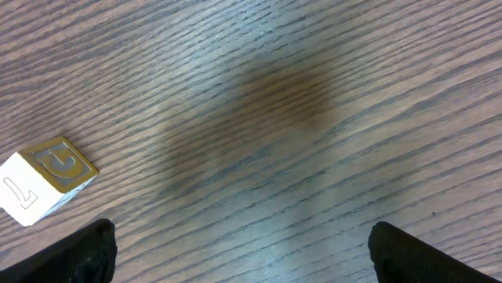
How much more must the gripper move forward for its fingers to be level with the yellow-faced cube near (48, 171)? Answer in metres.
It's 0.043 metres.
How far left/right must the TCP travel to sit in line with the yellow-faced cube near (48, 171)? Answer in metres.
Just about 0.107 metres left.
